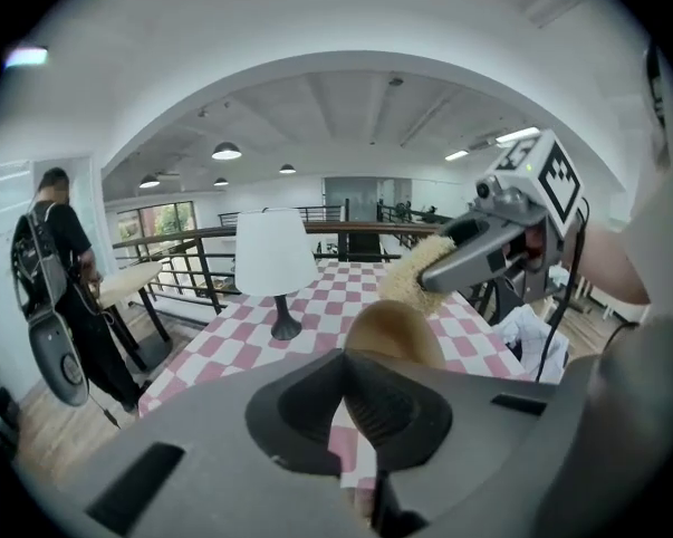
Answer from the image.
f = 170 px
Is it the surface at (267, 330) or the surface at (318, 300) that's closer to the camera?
surface at (267, 330)
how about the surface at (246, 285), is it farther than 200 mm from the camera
yes
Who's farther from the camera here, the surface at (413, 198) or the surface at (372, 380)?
surface at (413, 198)
